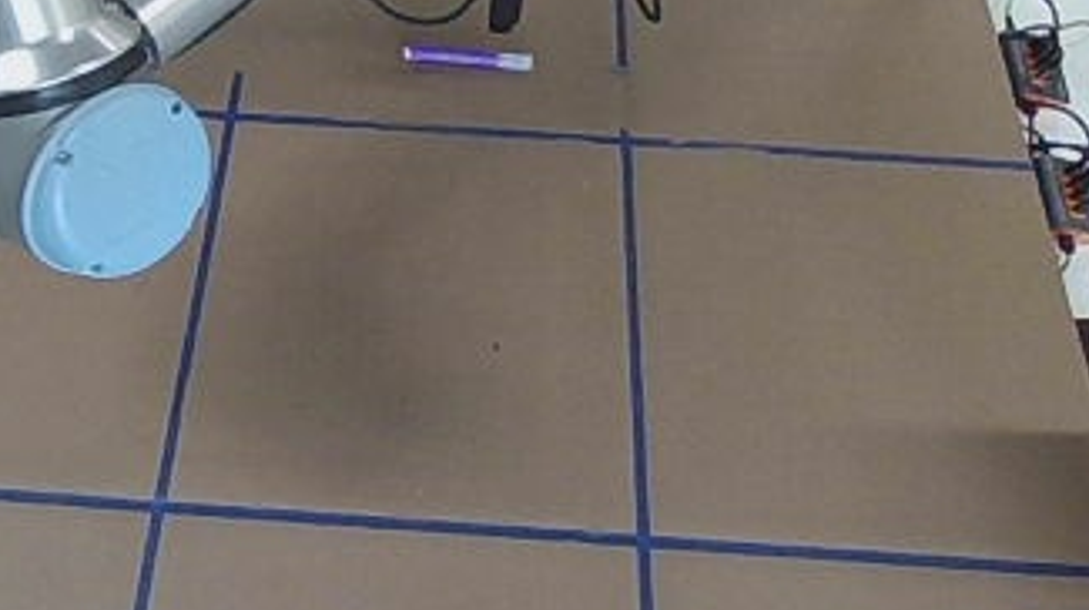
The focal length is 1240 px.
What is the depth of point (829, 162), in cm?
122.0
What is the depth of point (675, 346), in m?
1.108
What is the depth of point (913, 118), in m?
1.259
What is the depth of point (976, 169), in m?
1.221
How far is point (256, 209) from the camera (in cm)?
119.0
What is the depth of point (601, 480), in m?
1.036
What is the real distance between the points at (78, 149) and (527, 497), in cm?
53.6
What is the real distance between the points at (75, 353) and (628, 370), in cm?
49.1
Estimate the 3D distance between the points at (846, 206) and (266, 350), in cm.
57.3
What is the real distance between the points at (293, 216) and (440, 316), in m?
0.176
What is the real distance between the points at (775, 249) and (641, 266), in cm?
12.9
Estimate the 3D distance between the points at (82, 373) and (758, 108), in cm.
71.2
